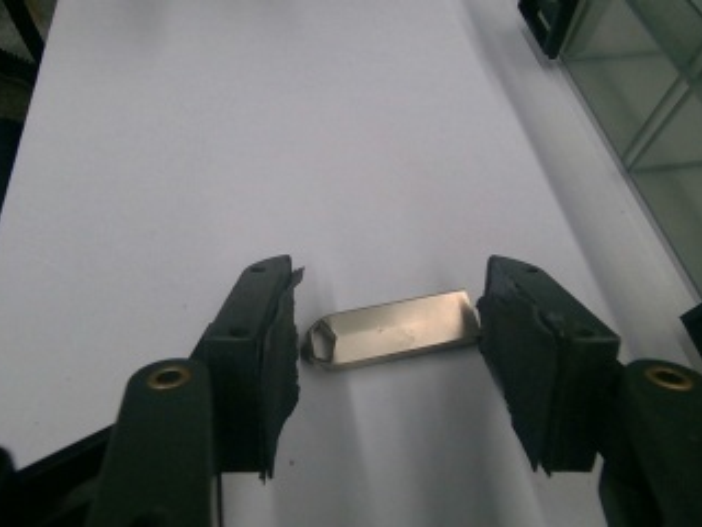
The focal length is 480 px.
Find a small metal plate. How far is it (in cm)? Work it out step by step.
Pixel: (376, 334)
Endpoints: (306, 347), (475, 315)
Size in pixels = √((475 - 306)² + (347 - 315)²) = 172 px
Actual size ≈ 3.9 cm
Depth = focal length · actual size / size in pixels = 480 · 3.9 / 172 = 10.9 cm
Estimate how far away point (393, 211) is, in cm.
12.8
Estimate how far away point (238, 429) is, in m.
0.069
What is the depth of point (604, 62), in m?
0.134
